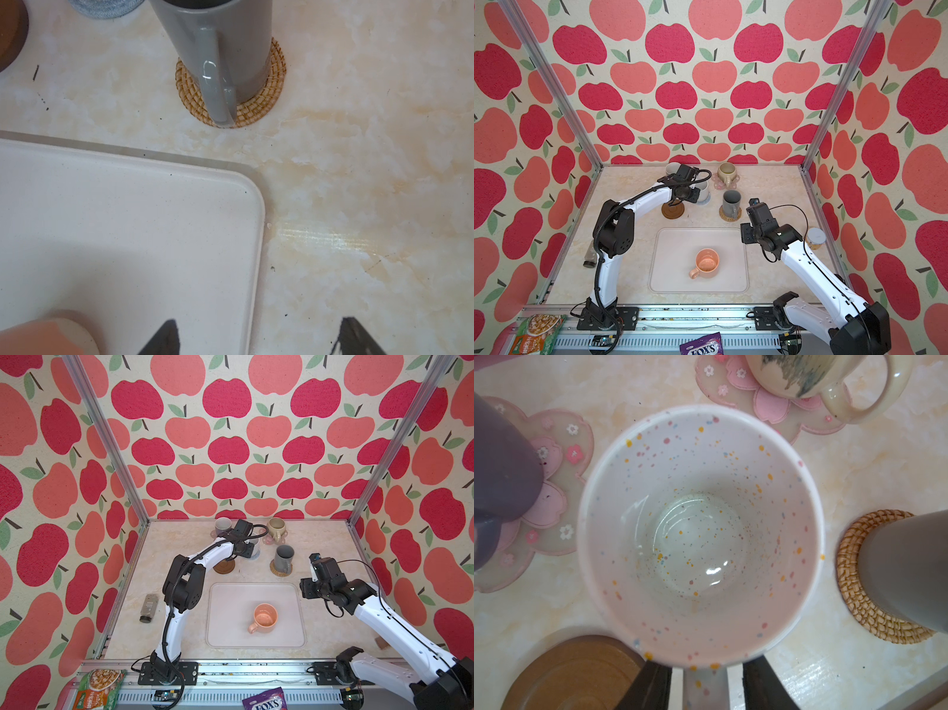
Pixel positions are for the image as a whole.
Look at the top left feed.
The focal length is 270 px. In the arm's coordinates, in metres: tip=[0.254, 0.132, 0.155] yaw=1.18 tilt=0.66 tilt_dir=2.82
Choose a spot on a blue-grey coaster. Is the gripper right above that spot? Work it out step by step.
Blue-grey coaster: at (104, 4)
Spot straight below the gripper: (264, 274)
Error right in the image ≈ -0.165 m
Error up in the image ≈ 0.252 m
Image right, in the arm's axes = (cos(yaw), sin(yaw)) = (cos(1.18), sin(1.18)) = (0.381, 0.925)
Image up, in the arm's axes = (-sin(yaw), cos(yaw)) = (-0.925, 0.381)
Move = error right × image right + error up × image up = -0.165 × (0.381, 0.925) + 0.252 × (-0.925, 0.381) = (-0.296, -0.057) m
Goal = tip + move = (0.254, 0.132) + (-0.296, -0.057) = (-0.042, 0.075) m
Distance to move = √((-0.296)² + (-0.057)²) = 0.301 m
Lined up (within 0.02 m)? 0.301 ≥ 0.02, so no
